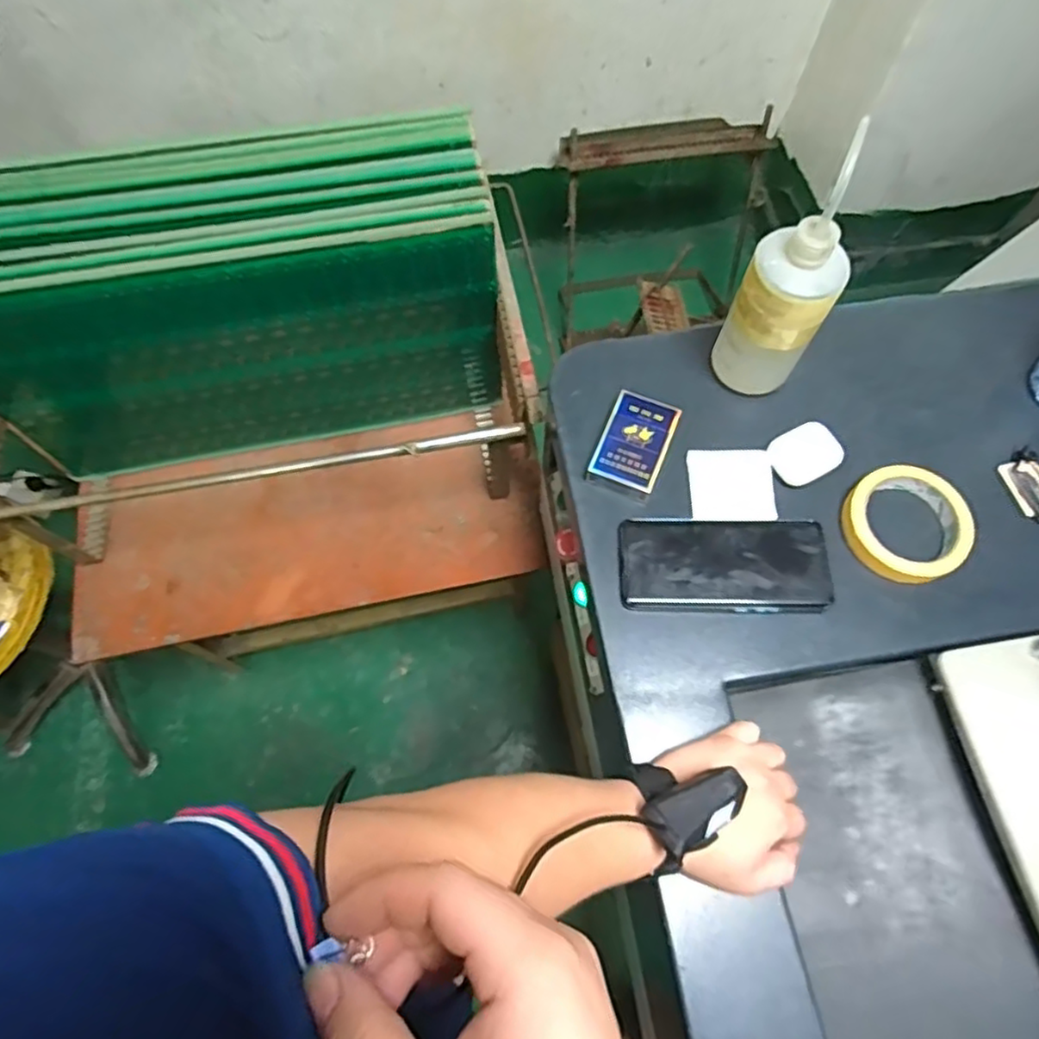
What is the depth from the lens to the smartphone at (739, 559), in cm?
54.9
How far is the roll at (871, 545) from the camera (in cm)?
55.5
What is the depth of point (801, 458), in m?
0.574
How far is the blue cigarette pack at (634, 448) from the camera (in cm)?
58.5
